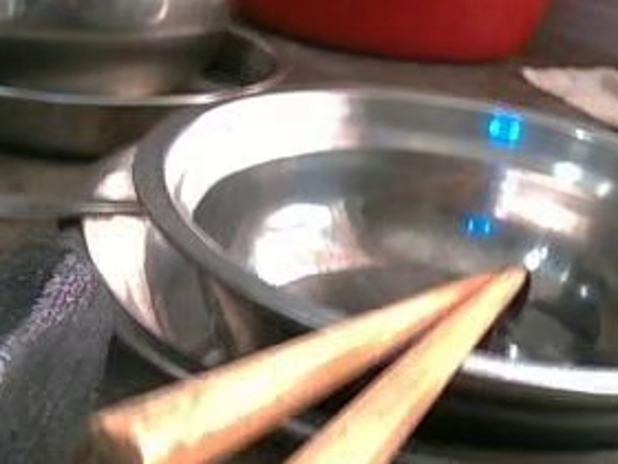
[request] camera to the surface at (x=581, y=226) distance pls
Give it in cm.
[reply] Approx. 26.1 centimetres
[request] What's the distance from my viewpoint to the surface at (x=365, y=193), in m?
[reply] Approx. 0.267 metres
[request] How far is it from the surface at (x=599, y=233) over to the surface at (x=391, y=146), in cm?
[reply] Approx. 6.5 centimetres
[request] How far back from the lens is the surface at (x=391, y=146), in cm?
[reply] Approx. 27.2 centimetres
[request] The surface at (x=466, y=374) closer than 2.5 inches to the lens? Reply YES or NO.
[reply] NO
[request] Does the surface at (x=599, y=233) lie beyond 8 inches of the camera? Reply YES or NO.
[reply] YES
